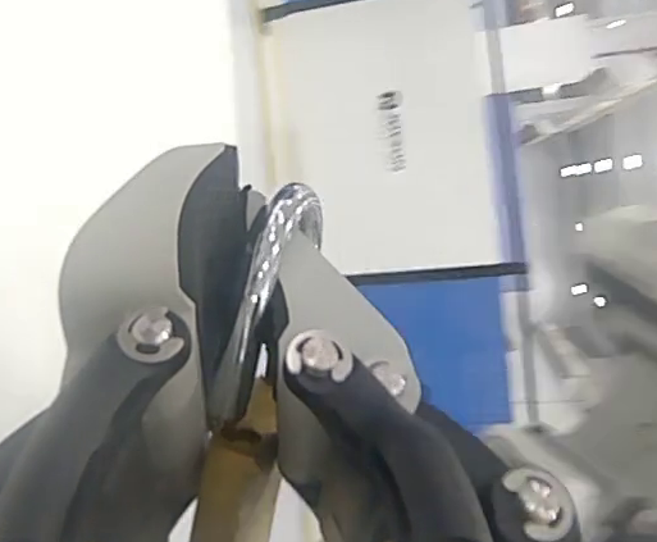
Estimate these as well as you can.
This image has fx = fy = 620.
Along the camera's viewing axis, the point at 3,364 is 29.9cm out.
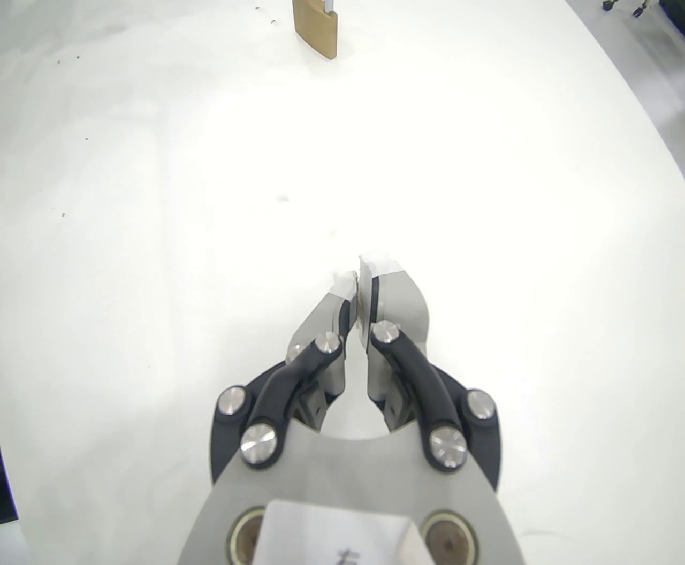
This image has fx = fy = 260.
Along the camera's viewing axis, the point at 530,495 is 14.3cm out.
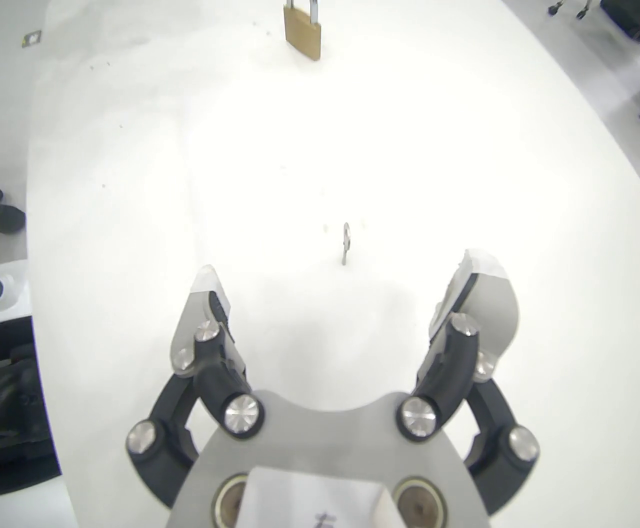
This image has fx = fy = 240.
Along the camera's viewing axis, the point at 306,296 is 17.4cm out.
